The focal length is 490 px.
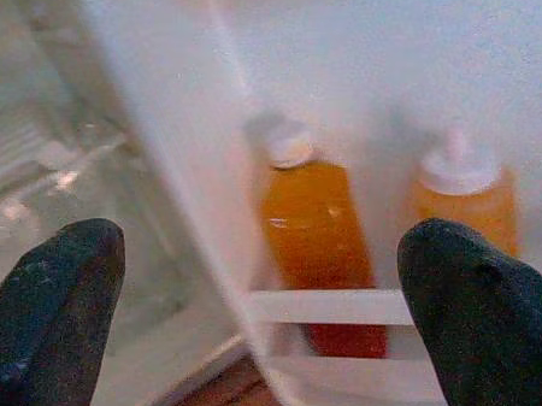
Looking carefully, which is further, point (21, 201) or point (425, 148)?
point (21, 201)

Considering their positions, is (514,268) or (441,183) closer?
(514,268)

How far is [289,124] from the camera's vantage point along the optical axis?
266 millimetres

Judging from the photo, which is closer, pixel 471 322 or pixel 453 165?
pixel 471 322

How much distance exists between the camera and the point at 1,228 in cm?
42.0

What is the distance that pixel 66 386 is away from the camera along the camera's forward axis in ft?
0.220

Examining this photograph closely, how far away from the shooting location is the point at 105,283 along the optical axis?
0.271ft

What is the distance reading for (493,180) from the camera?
24.8 cm

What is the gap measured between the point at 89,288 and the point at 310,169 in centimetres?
21.4

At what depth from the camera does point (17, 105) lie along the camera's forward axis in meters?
0.516

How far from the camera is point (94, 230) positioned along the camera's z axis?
8.6 centimetres

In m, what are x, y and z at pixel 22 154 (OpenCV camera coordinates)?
(-0.219, -0.042, 0.414)

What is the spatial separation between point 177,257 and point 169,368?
0.118 metres

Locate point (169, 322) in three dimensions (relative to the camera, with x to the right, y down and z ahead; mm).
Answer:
(-118, 137, 548)

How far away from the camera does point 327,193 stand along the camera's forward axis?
28.2 cm

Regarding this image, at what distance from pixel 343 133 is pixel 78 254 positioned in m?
0.229

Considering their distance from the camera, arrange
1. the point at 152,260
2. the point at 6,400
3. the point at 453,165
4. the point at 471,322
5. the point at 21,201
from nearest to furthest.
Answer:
1. the point at 6,400
2. the point at 471,322
3. the point at 453,165
4. the point at 21,201
5. the point at 152,260

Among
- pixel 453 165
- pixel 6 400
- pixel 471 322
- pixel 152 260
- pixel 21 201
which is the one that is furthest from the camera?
pixel 152 260

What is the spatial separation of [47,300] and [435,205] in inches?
9.00

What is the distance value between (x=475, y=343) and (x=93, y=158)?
1.310 feet

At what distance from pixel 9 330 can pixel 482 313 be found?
6.5cm

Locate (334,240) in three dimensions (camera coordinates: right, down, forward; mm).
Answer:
(36, 22, 291)

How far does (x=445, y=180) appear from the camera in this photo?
0.253 m
